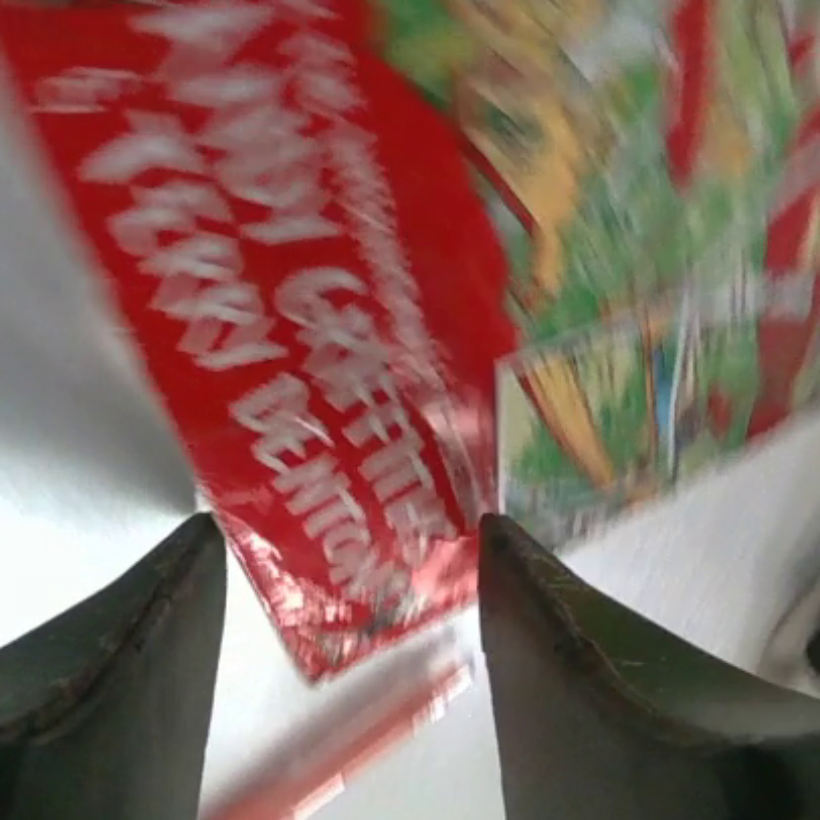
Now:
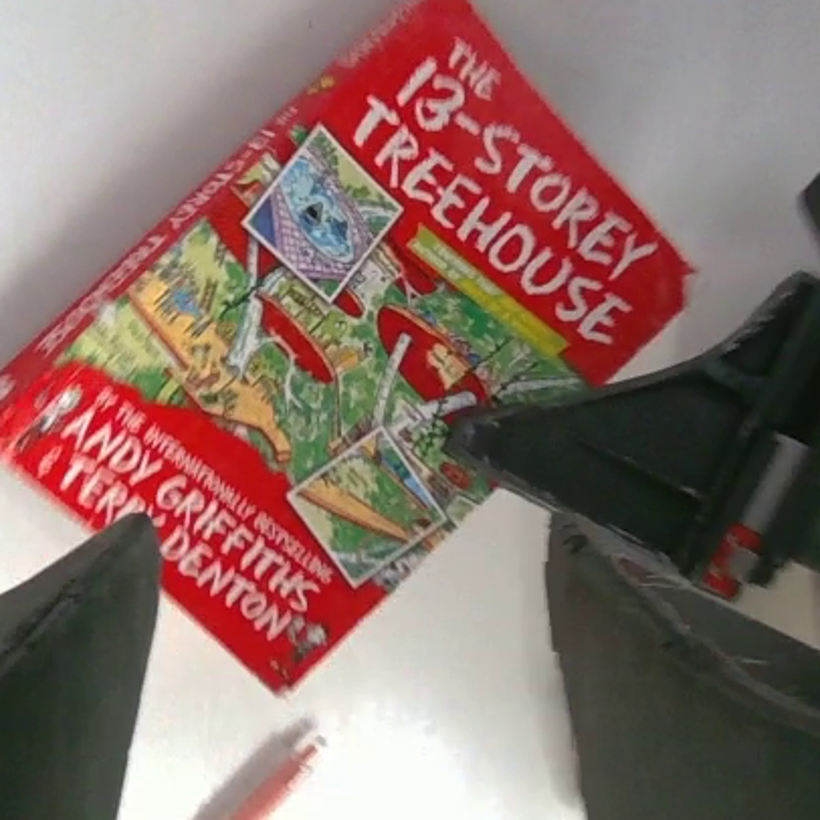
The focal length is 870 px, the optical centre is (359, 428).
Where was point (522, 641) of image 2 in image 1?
[771, 519]
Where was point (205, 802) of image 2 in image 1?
[283, 735]
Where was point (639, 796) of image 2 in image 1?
on the gripper
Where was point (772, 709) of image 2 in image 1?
on the gripper
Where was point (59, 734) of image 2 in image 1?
on the gripper
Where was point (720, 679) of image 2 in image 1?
on the gripper
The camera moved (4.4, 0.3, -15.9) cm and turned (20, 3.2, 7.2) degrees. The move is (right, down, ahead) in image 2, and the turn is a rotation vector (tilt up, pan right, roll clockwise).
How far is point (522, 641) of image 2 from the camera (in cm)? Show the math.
Match in image 1: (771, 519)
Lens distortion: small
Corrected for the turn = (771, 519) rotated by (-20, -3.2, -7.2) degrees = (776, 788)
Parallax in x = 776 - 522 = 254 px
Pixels from centre = 776 - 359 = 417 px
Depth = (focal length * move right - pixels from centre * move ahead) / parallax = (870 * 4.4 - 417 * (-15.9)) / 254 = (3828 - (-6630.3)) / 254 = 10458.3 / 254 = 41.2 cm
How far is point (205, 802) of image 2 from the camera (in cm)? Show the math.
Match in image 1: (283, 735)
Lens distortion: small
Corrected for the turn = (283, 735) rotated by (-20, -3.2, -7.2) degrees = (281, 1159)
Parallax in y = 1159 - 802 = 357 px
Pixels from centre = 1159 - 428 = 731 px
Depth = (focal length * move down - pixels from centre * move ahead) / parallax = (870 * 0.3 - 731 * (-15.9)) / 357 = (261 - (-11622.9)) / 357 = 11883.9 / 357 = 33.3 cm
